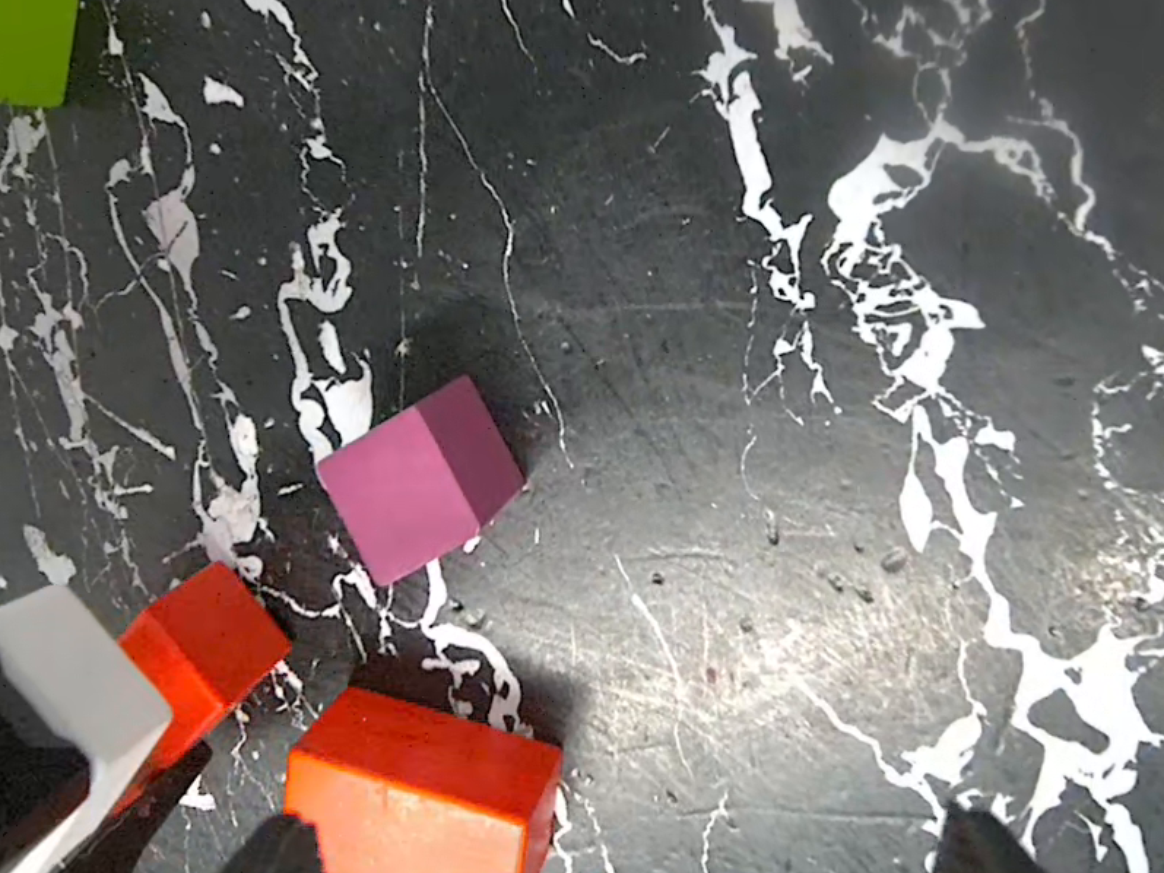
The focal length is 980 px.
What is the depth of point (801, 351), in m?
0.219
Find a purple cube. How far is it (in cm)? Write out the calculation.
Position in the image: (427, 479)
Edge pixels: (390, 420), (458, 547)
Apparent span = √((458 - 390)² + (547 - 420)²) = 144 px
True span ≈ 2.9 cm
Depth = focal length × true span / apparent span = 980 × 2.9 / 144 = 19.7 cm
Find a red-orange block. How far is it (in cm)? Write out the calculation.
Position in the image: (427, 794)
Edge pixels: (288, 770), (549, 847)
Apparent span = √((549 - 288)² + (847 - 770)²) = 272 px
True span ≈ 6.2 cm
Depth = focal length × true span / apparent span = 980 × 6.2 / 272 = 22.3 cm
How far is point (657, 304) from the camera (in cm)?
22.5
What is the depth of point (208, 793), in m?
0.272
